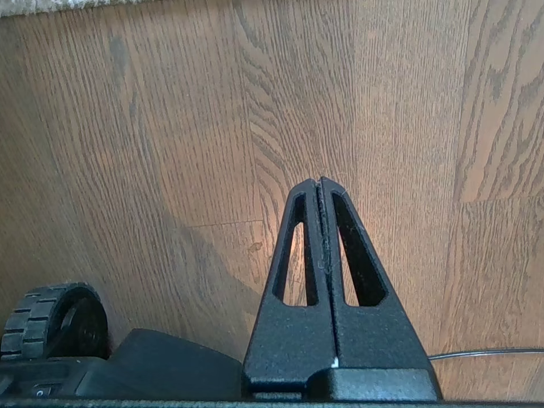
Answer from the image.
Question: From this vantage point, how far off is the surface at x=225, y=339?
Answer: about 57.7 cm

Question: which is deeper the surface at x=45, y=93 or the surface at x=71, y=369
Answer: the surface at x=45, y=93

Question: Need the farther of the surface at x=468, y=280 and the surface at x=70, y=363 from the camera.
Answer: the surface at x=468, y=280

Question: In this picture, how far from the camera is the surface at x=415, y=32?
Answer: about 39.2 cm

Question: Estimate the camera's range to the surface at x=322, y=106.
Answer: about 42.9 cm

